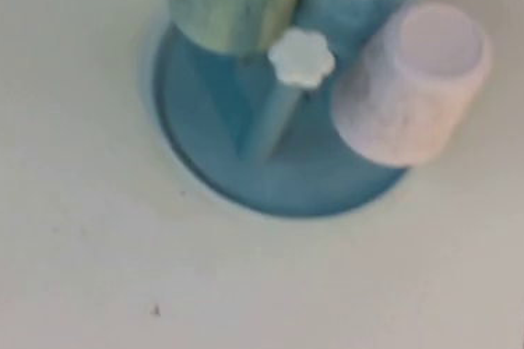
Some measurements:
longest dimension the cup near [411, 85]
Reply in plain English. A ruler laid along the cup near [411, 85] would read about 101 millimetres.
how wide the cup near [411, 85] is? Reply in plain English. Measured across, the cup near [411, 85] comes to 65 millimetres.
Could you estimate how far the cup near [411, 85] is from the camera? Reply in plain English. Along the camera's viewing axis, the cup near [411, 85] is 432 millimetres out.
